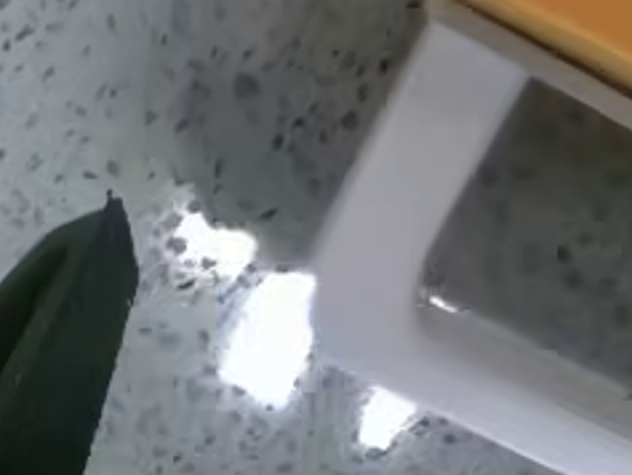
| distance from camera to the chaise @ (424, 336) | No chaise in this image. |
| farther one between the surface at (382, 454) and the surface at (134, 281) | The surface at (382, 454). |
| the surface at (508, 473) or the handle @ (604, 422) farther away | The surface at (508, 473). |
